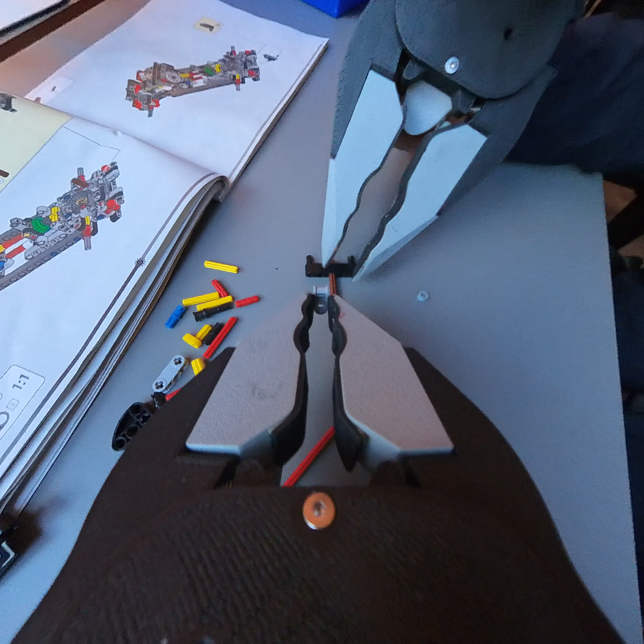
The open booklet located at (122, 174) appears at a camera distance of 191 millimeters.
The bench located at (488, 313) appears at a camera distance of 208 millimeters.
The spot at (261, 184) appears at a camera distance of 230 millimeters.
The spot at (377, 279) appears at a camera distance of 208 millimeters.
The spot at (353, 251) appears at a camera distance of 215 millimeters.
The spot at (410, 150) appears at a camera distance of 199 millimeters.
